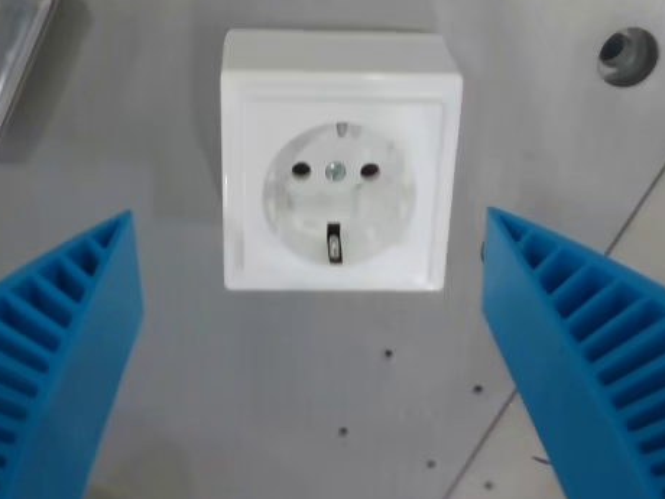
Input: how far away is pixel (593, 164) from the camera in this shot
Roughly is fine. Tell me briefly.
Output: 28 cm.
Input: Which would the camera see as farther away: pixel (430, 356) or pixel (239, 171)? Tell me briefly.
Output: Pixel (430, 356), by depth.
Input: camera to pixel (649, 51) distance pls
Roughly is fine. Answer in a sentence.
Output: It's roughly 27 cm from the lens.
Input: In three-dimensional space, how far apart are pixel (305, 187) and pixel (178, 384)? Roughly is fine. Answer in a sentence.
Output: It comes to 10 cm.
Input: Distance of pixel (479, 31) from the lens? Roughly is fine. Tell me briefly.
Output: About 26 cm from the camera.
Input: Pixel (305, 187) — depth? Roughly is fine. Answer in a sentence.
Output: It's roughly 25 cm from the lens.
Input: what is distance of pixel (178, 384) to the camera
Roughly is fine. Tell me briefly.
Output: 31 cm or so.
